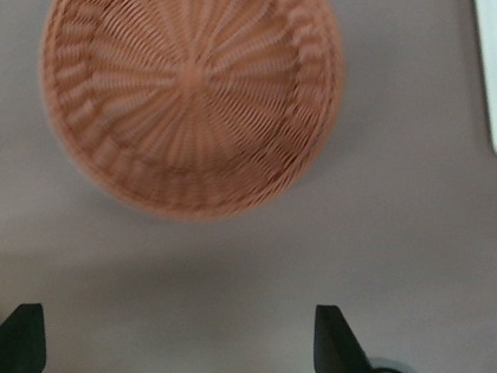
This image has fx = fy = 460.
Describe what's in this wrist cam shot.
An empty orange-brown woven basket sits on a plain grey surface, with two dark gripper fingers at the bottom and a bit of a white object at the right edge.
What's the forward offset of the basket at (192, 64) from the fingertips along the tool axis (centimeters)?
For the fingertips to be even with the basket at (192, 64), the arm must advance 34.2 centimetres.
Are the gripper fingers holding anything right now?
No, nothing between them.
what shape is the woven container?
Round
